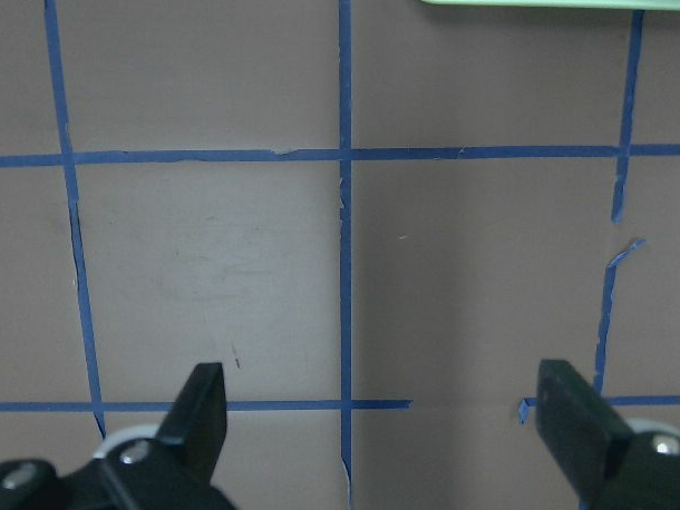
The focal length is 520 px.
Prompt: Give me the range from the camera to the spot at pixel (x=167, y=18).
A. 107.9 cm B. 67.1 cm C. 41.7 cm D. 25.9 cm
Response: C

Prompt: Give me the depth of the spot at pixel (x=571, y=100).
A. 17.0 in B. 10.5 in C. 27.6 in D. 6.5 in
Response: A

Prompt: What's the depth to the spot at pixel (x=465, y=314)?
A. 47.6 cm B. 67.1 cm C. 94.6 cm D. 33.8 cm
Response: A

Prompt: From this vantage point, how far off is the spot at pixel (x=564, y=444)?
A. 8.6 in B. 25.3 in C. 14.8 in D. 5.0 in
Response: D

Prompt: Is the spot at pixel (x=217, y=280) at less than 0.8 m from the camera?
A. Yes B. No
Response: A

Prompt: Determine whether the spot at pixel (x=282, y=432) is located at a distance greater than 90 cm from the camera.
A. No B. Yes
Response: A

